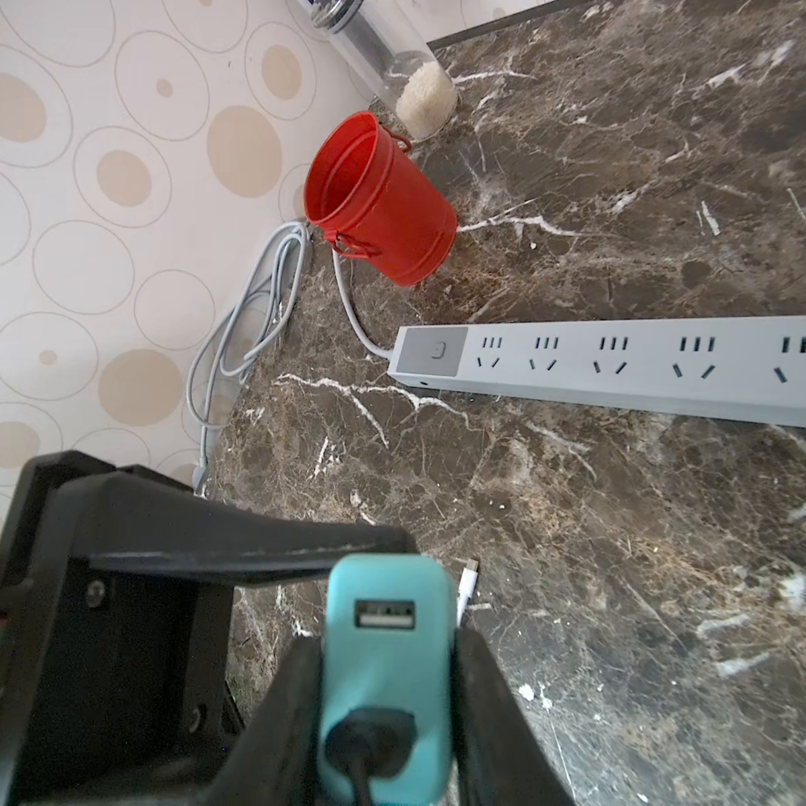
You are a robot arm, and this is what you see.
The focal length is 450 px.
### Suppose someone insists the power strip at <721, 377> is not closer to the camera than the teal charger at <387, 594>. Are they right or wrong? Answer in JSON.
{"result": "right"}

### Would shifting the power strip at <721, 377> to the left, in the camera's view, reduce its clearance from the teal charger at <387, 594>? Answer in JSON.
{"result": "yes"}

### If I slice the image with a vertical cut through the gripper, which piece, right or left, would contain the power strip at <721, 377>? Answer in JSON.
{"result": "right"}

